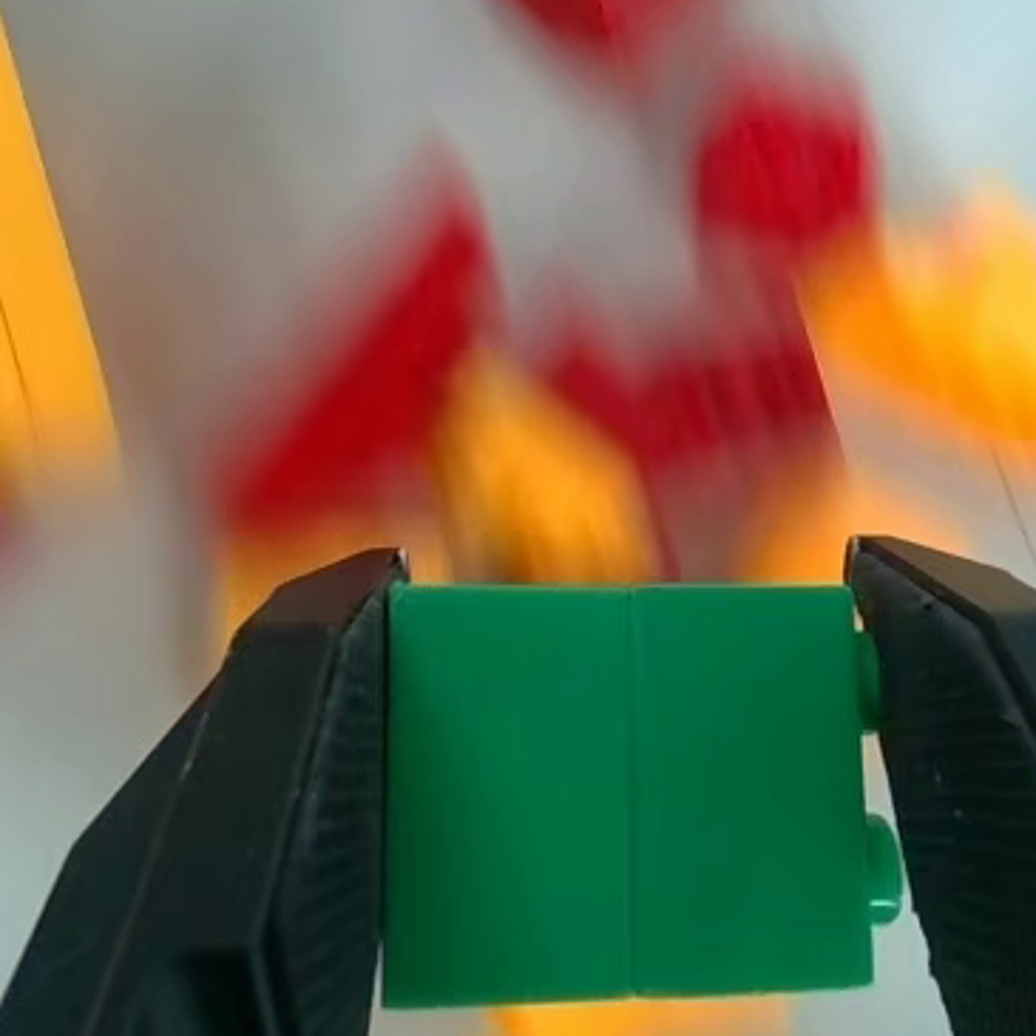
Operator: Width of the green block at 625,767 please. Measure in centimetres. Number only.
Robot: 3.8
